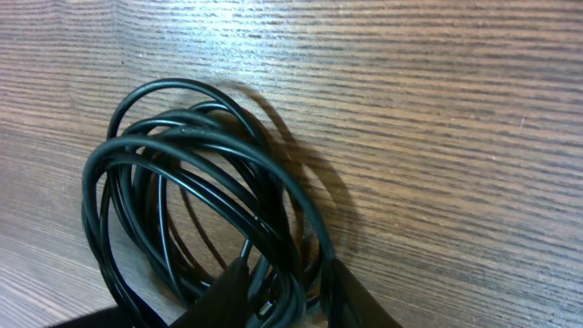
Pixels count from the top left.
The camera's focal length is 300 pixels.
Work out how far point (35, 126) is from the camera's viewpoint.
16.6 centimetres
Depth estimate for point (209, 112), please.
12.0 centimetres
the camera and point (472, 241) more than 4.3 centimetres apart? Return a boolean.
True
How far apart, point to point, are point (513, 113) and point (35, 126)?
22.3 centimetres
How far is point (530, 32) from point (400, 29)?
3.3 centimetres
